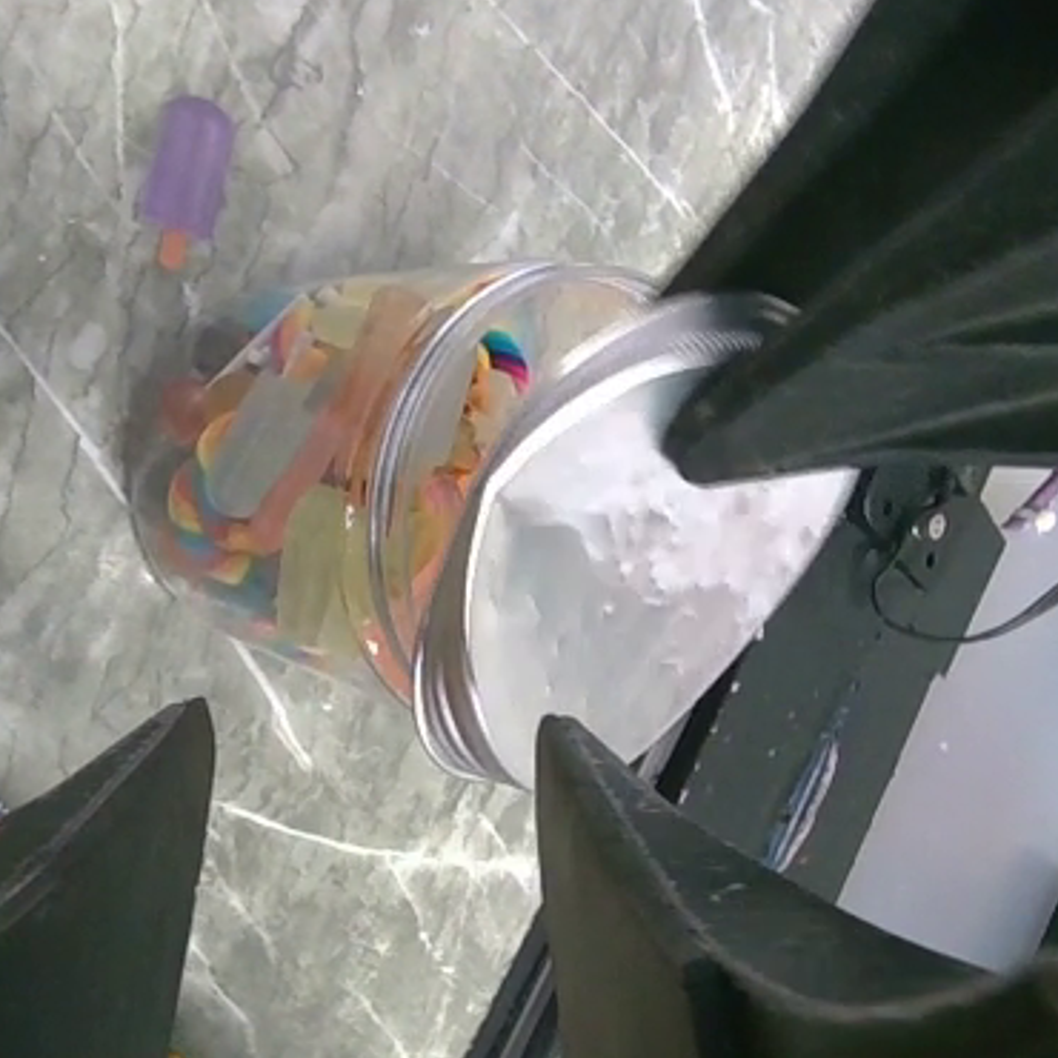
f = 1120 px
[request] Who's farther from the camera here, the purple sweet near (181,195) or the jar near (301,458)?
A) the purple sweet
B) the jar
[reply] A) the purple sweet
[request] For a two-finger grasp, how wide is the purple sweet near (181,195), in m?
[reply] 0.016m
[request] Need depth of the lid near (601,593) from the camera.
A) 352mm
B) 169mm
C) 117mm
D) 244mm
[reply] B) 169mm
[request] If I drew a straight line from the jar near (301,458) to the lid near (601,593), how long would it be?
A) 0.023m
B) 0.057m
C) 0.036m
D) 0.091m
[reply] B) 0.057m
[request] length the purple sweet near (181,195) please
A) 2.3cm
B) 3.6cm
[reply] B) 3.6cm
